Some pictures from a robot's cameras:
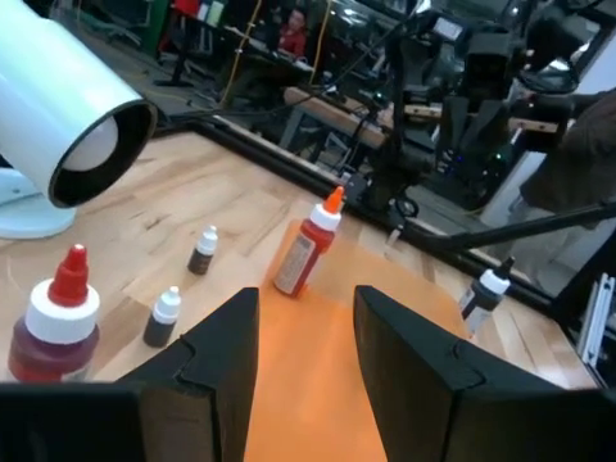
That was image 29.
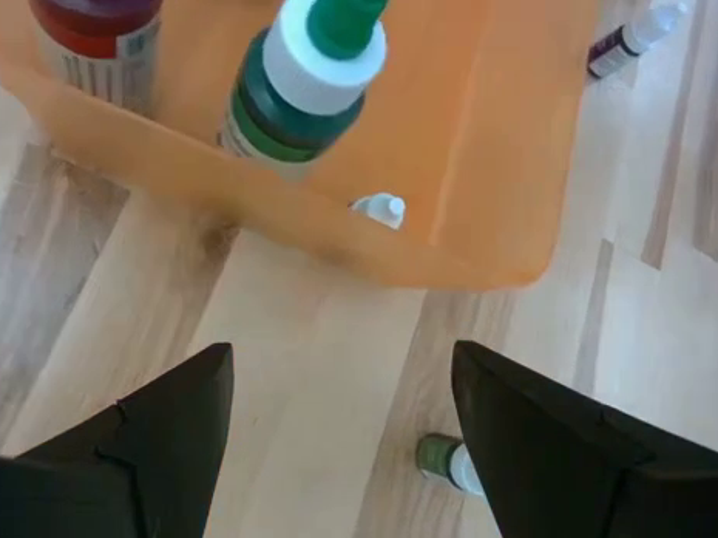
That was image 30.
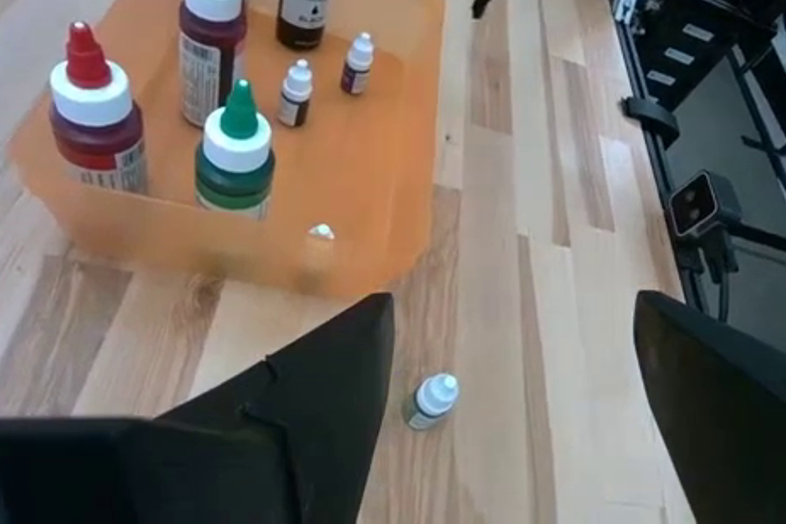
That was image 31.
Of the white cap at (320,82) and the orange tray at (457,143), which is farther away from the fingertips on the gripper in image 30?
orange tray
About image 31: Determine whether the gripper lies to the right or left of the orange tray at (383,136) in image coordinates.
right
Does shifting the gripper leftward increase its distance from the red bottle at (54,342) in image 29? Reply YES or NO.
NO
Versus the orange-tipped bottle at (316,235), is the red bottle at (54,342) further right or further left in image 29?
left
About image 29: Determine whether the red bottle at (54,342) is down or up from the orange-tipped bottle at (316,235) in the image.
down
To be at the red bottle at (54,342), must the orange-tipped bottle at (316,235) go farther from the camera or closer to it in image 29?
closer
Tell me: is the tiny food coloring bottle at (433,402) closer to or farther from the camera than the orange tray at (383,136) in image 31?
closer
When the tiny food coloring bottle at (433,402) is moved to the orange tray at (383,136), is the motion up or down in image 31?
up
